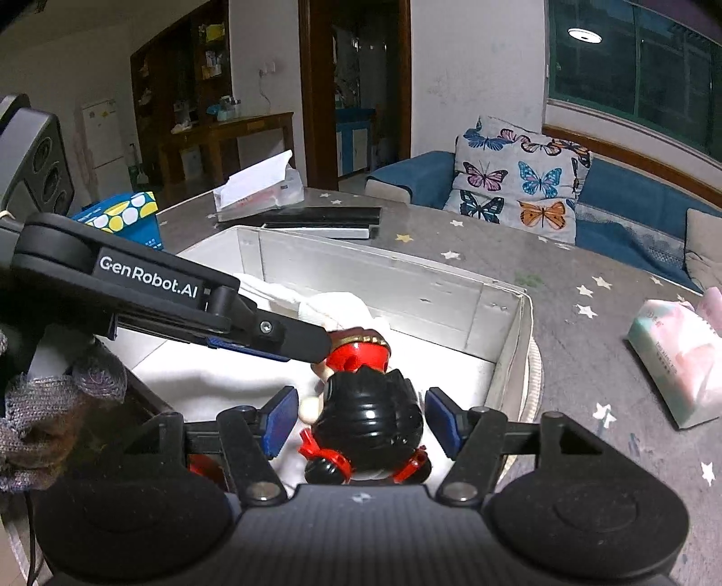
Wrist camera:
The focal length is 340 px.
the black-haired figurine at <370, 418> z-depth:
11.6cm
depth reading for the spot at pixel <569, 323>:
29.3cm
extra depth of the spot at pixel <385, 66> over the spot at pixel <466, 200>:
170.9cm
extra camera distance the spot at pixel <253, 72> compared to the spot at pixel <81, 233>:
206.5cm
farther target (the spot at pixel <263, 373>, the spot at pixel <133, 277>):
the spot at pixel <263, 373>
spatial distance the spot at pixel <253, 72> to the black-haired figurine at <370, 418>:
298.6cm
the spot at pixel <569, 323> distance from the spot at pixel <81, 233>:
37.1cm
